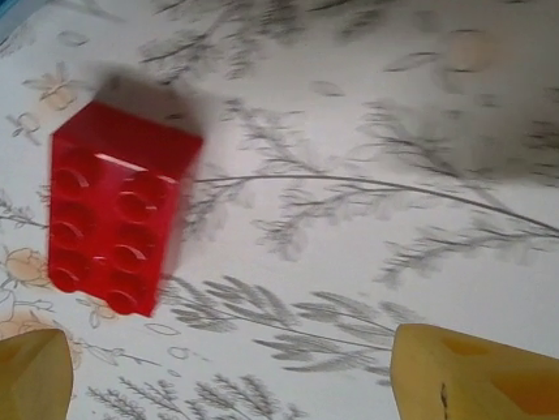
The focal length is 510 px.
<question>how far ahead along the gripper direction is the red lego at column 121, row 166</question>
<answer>3.2 cm.</answer>
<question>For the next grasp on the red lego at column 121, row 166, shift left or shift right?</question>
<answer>Left.</answer>
